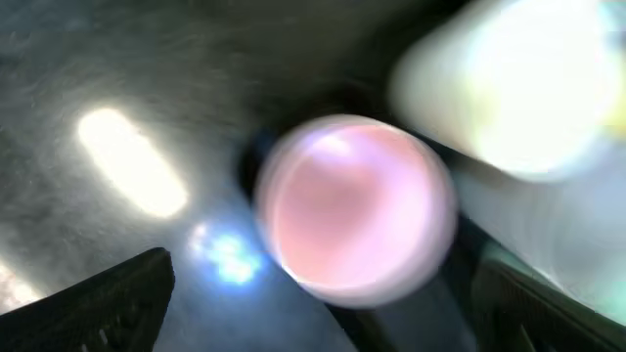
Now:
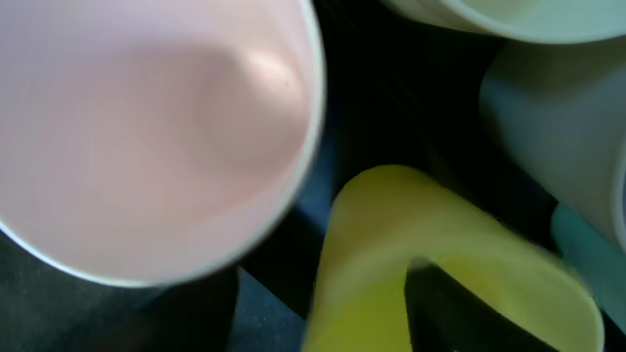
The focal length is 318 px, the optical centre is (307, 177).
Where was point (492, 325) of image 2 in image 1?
on the gripper
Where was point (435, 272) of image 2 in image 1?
on the gripper
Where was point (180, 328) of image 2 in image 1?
on the gripper
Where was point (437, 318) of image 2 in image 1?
on the gripper
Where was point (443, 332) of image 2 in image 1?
on the gripper
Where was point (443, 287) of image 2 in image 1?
on the gripper
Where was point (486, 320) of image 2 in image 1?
on the gripper
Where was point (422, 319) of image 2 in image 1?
on the gripper
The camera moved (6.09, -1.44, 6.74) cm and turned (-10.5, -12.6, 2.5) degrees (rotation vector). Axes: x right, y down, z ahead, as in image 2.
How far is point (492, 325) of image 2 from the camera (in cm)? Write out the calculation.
Match in image 1: it moves with the camera, so can't triangulate
Estimated depth: about 6.7 cm
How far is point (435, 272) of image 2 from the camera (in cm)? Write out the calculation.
Match in image 1: it moves with the camera, so can't triangulate
Estimated depth: about 8.6 cm
